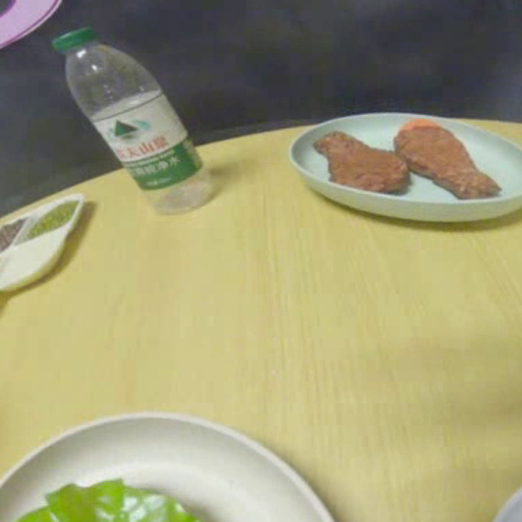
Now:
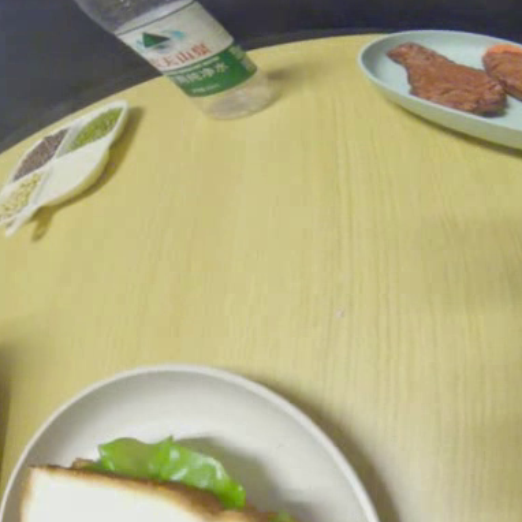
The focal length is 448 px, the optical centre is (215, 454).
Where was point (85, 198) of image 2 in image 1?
[40, 285]
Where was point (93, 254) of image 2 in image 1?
[46, 335]
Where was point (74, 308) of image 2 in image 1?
[27, 382]
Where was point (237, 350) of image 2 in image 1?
[185, 408]
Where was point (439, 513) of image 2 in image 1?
out of view
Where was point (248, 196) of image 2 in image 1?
[188, 281]
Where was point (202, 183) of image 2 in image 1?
[148, 272]
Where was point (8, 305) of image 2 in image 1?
out of view
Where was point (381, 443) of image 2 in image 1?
[326, 472]
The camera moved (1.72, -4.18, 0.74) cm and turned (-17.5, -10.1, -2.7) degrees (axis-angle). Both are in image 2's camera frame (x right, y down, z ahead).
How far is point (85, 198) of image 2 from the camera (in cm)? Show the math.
In image 1: (40, 285)
Lens distortion: too large to triangulate
Depth by eye ≈ 30.8 cm
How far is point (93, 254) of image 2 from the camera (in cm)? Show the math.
In image 1: (46, 335)
Lens distortion: too large to triangulate
Depth by eye ≈ 28.4 cm
